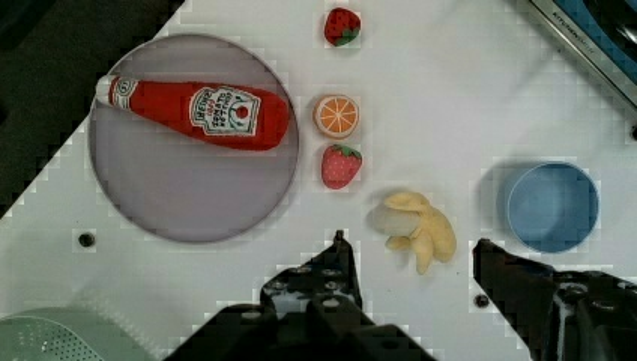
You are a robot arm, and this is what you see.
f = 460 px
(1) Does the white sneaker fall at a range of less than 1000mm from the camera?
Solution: White sneaker not visible
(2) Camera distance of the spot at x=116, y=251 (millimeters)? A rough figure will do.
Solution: 594mm
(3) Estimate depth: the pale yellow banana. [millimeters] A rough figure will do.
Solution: 588mm
